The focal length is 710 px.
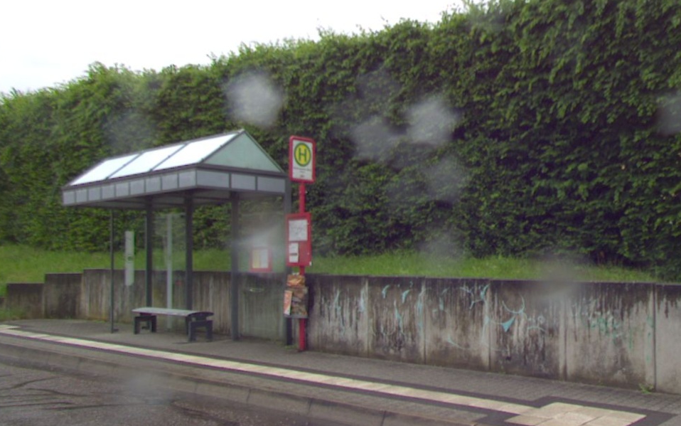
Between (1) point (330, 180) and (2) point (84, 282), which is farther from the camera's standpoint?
(2) point (84, 282)

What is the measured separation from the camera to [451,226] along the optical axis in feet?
37.7

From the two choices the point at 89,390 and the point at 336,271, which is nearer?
the point at 336,271

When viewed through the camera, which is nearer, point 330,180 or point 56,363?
point 56,363

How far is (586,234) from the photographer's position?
964 centimetres

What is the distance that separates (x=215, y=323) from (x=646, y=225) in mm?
7543

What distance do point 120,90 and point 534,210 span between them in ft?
38.1

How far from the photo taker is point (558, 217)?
11.1m

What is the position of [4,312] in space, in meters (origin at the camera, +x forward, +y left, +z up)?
(17.22, 7.51, -2.22)

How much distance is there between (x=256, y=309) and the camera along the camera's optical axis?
473 inches

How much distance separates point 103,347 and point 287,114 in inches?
205

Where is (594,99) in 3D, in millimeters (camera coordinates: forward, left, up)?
(8998, -3335, 1456)

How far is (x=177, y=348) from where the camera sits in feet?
37.2

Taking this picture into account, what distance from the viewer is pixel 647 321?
21.9 feet

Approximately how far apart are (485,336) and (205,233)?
9426mm

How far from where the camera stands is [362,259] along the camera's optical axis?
1269 cm

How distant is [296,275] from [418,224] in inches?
86.6

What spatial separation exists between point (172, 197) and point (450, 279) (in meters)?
4.90

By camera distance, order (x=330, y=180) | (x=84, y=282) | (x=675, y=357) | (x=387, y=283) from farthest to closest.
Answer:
1. (x=84, y=282)
2. (x=330, y=180)
3. (x=387, y=283)
4. (x=675, y=357)

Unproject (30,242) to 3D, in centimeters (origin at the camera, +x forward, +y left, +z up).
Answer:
(2152, 866, -85)

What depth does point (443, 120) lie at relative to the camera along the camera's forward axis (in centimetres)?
1120

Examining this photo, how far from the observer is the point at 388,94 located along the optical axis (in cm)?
1202

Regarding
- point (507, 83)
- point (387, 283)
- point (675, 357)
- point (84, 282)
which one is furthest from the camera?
point (84, 282)
